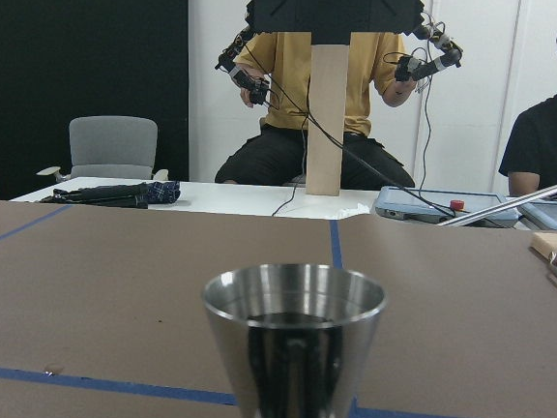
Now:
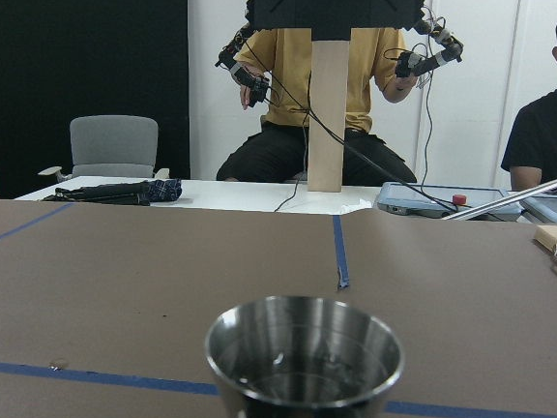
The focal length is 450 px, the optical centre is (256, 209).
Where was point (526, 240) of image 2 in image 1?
[522, 247]
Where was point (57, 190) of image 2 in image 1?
[55, 191]
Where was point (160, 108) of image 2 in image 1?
[159, 110]
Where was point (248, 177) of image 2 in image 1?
[246, 180]
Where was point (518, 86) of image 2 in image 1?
[517, 91]
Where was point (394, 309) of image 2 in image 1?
[389, 316]
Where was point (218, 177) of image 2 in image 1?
[216, 179]
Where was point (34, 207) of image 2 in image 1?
[32, 208]
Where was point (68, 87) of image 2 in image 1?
[67, 87]
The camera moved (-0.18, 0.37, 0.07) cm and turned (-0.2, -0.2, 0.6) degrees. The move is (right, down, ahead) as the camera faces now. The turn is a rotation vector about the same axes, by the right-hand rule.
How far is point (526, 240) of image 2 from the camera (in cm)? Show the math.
In image 1: (522, 247)
Lens distortion: small
Corrected for the turn = (522, 247) rotated by (0.2, 0.2, -0.6) degrees = (524, 243)
Shift in y = 243 - 240 = 3 px, too small to triangulate
Estimated depth ≈ 54.4 cm
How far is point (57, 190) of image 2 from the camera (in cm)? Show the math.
In image 1: (55, 191)
Lens distortion: small
Corrected for the turn = (55, 191) rotated by (0.2, 0.2, -0.6) degrees = (57, 192)
Shift in y = 192 - 190 = 2 px, too small to triangulate
Estimated depth ≈ 100.5 cm
